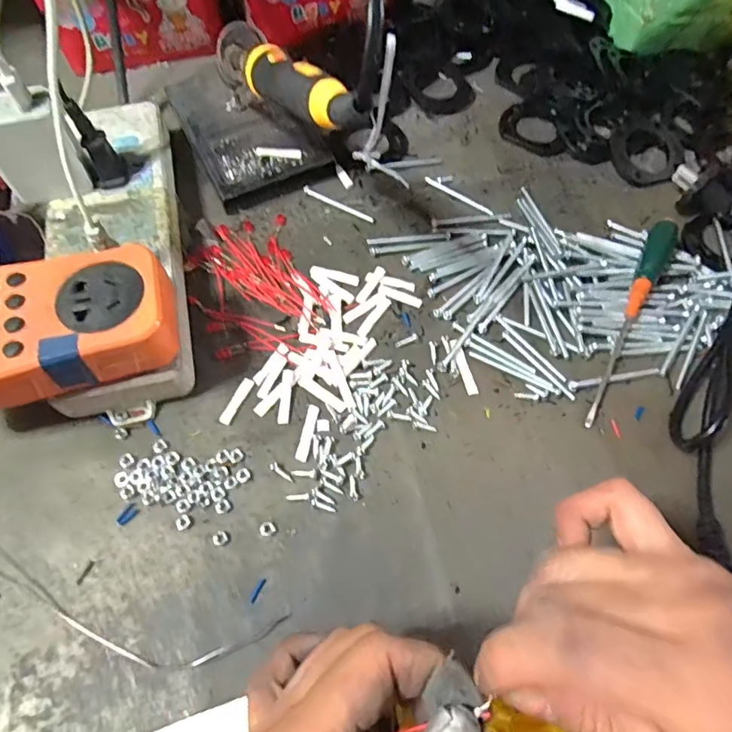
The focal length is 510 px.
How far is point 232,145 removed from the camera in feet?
1.236

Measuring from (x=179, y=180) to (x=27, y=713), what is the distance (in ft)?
1.059

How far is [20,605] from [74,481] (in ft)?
0.201

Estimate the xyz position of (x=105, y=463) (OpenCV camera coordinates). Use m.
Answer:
(-0.142, 0.053, 0.280)

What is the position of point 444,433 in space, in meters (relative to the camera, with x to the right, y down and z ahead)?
(0.044, 0.038, 0.290)

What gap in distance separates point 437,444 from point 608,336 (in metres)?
0.130

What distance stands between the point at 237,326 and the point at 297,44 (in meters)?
0.286

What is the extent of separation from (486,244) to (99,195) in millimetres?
254

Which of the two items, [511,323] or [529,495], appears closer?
[529,495]

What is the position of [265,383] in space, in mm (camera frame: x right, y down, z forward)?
(-59, 10, 302)

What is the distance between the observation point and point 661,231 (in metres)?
0.328

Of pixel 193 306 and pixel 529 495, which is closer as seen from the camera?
pixel 529 495

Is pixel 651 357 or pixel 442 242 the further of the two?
pixel 442 242

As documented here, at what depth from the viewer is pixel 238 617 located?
247 millimetres

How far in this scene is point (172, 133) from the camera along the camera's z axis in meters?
0.391

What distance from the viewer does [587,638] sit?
0.135 meters

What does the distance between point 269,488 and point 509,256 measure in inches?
8.41

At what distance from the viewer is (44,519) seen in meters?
0.266

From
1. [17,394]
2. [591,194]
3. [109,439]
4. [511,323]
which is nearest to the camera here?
[17,394]

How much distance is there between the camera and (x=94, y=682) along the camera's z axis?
0.765 ft

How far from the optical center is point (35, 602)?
9.84 inches

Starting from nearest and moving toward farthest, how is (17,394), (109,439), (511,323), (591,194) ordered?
1. (17,394)
2. (109,439)
3. (511,323)
4. (591,194)

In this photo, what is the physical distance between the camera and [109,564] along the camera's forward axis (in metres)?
0.257
